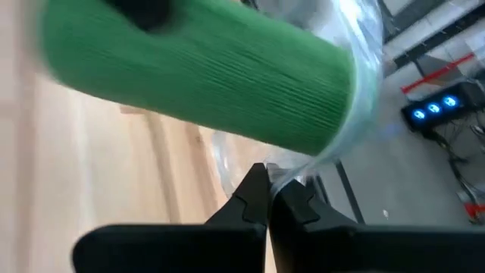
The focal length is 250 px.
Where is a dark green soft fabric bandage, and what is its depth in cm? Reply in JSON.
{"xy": [231, 71], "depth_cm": 6.8}
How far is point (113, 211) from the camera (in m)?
0.234
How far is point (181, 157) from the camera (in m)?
0.288
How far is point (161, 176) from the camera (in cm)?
26.9
